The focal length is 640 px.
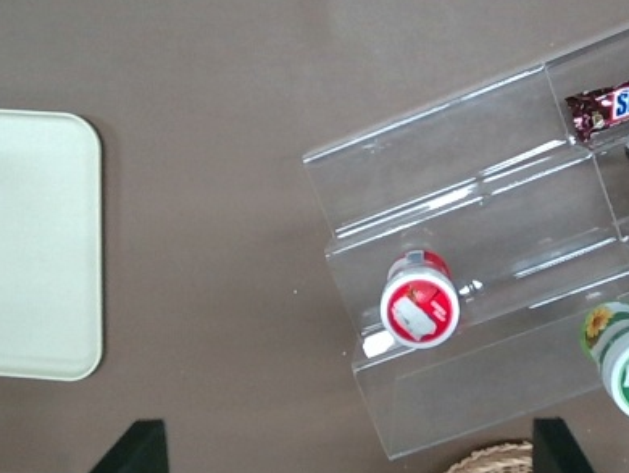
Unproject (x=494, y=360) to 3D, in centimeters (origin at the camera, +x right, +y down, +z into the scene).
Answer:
(15.0, 10.4, 52.7)

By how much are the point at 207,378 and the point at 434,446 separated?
22.9 centimetres

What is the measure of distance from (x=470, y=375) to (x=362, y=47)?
0.975 feet

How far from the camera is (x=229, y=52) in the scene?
1.902 feet

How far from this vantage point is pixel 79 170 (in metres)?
0.626

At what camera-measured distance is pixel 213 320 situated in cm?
63.0

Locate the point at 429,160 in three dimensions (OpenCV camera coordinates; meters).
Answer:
(0.103, -0.068, 0.562)

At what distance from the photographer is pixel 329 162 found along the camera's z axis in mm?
579

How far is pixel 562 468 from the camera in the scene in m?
0.115

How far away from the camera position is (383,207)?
57.7 centimetres

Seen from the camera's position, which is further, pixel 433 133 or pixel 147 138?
pixel 147 138

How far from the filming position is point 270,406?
636mm

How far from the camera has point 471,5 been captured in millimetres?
535

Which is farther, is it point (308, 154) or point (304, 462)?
point (304, 462)

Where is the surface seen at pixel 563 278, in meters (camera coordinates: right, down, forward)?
(0.224, 0.038, 0.556)

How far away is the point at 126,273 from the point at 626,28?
0.505m

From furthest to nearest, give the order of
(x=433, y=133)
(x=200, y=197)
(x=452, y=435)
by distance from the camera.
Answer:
(x=200, y=197), (x=433, y=133), (x=452, y=435)

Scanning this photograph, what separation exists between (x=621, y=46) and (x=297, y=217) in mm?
324

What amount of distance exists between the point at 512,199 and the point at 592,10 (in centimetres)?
17.7

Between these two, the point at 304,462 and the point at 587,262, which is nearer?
the point at 587,262

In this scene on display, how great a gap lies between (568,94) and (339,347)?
12.33 inches

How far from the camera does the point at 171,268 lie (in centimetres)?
62.8

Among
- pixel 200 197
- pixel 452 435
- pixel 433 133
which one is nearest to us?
pixel 452 435
